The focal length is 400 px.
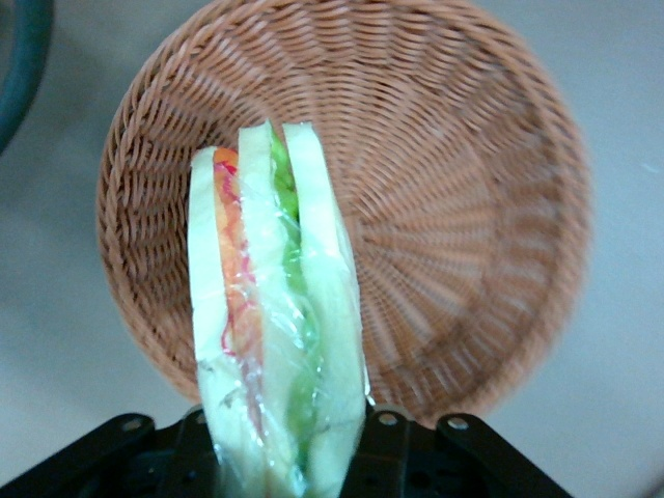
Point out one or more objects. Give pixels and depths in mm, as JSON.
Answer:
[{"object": "sandwich", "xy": [272, 312], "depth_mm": 102}]

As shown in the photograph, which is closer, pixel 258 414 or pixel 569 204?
pixel 258 414

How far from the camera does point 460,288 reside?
0.929ft

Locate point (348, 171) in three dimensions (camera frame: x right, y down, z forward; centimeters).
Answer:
(0.9, -5.5, 26.9)

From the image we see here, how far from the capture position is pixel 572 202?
0.225 meters

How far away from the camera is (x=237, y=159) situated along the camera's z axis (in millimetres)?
118

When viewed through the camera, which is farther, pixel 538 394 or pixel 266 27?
pixel 538 394

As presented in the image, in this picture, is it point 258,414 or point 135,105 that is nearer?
point 258,414

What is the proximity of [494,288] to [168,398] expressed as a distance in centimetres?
27.4

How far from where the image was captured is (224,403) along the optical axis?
9.8 centimetres

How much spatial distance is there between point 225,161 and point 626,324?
0.317 metres

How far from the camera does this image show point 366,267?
11.15 inches

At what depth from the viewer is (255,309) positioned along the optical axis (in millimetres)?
102

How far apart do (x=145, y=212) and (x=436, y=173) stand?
18.9 cm

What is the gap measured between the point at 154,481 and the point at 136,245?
0.669 feet

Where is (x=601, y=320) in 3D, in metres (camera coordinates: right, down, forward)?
(0.199, 0.049, 0.298)

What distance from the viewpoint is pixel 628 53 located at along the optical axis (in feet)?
0.832

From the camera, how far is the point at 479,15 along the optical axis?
20.5cm
